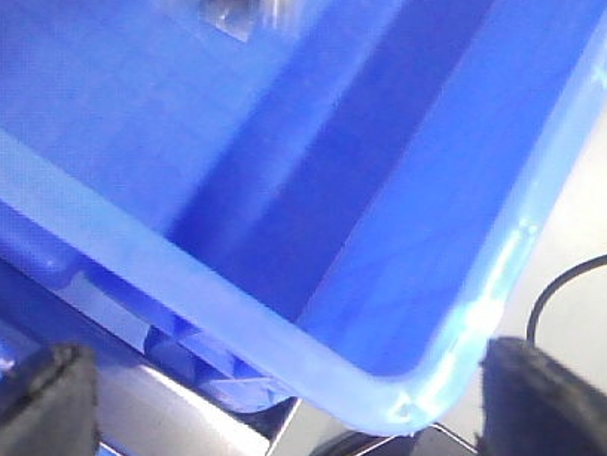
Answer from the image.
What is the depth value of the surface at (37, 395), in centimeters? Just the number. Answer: 9.6
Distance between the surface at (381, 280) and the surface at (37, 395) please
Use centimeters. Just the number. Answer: 21.6
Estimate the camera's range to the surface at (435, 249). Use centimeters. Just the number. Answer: 27.1
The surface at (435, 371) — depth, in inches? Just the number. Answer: 8.5
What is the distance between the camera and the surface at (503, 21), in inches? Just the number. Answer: 17.1
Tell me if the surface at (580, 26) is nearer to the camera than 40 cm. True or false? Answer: true
